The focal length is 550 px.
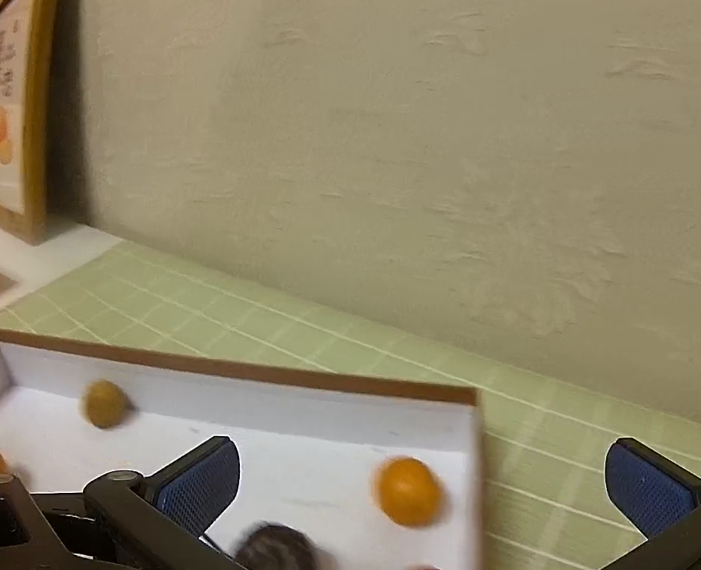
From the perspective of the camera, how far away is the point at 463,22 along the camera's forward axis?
332 mm

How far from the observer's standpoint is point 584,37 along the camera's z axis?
0.959 ft

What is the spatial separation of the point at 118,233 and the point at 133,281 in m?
0.181

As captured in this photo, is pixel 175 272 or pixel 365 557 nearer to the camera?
pixel 365 557

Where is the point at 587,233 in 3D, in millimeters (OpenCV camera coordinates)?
(151, -34, 336)

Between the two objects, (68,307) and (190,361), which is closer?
(190,361)

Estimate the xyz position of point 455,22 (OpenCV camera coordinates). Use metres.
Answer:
(0.064, -0.172, 0.335)

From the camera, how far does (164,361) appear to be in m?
0.316

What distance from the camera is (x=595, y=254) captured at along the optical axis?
1.109 ft

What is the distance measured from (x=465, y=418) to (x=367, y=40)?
26.6 centimetres

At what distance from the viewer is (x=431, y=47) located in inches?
13.79

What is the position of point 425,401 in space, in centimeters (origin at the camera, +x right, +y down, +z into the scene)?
(3.9, 6.1, 28.7)

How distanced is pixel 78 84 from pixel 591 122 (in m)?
0.580

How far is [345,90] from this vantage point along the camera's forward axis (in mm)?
400

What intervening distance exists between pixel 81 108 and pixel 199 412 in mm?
473

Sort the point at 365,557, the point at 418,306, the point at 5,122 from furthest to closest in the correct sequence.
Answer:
1. the point at 5,122
2. the point at 418,306
3. the point at 365,557

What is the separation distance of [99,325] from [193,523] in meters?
0.370

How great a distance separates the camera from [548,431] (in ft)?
1.026

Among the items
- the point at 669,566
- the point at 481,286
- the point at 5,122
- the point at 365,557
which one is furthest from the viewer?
the point at 5,122

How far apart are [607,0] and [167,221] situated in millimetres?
467

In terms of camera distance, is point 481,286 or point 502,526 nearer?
point 502,526

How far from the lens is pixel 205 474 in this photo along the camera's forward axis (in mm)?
110

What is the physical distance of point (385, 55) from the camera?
14.65 inches
